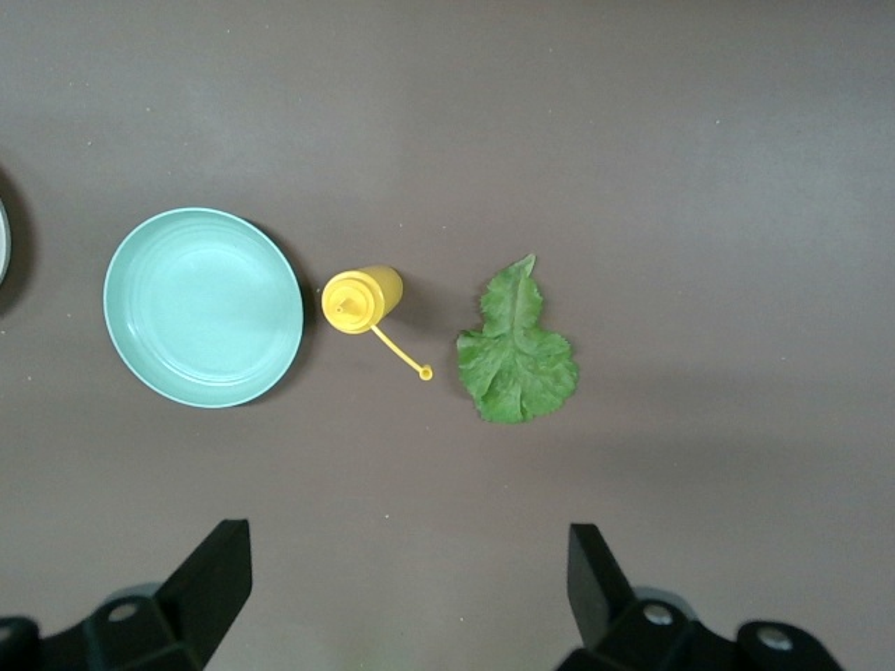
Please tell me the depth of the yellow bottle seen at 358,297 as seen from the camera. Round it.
16 inches

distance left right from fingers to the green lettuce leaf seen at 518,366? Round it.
Right: 3 inches

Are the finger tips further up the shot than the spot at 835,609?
Yes

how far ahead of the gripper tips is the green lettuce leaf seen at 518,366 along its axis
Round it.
15 inches

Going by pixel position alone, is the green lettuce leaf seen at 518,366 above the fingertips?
Yes

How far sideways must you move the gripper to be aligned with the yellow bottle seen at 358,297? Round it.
Left: 2 inches

